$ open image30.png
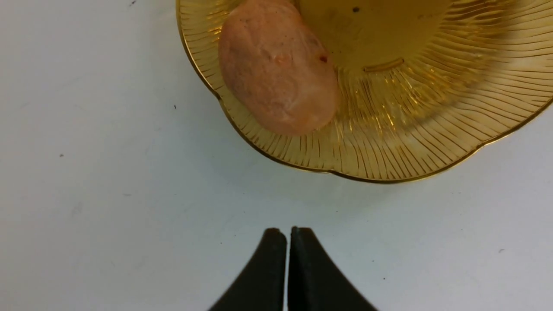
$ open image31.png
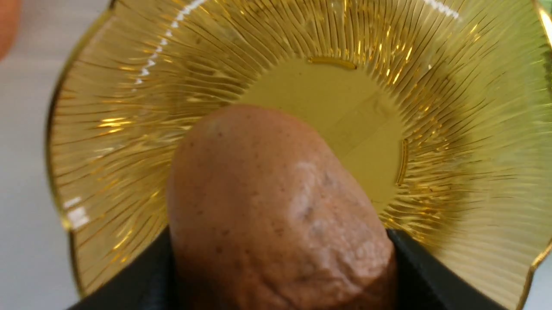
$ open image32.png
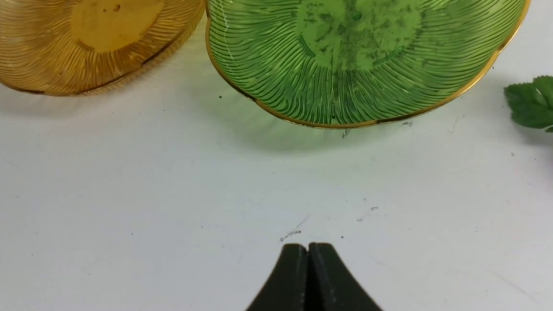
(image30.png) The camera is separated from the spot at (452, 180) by 283 mm.
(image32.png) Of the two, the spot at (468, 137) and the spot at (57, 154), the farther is the spot at (57, 154).
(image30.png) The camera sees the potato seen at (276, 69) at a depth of 221 mm.
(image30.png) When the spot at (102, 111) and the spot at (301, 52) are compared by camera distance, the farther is the spot at (102, 111).
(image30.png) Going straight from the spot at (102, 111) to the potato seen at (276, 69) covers 176 mm.
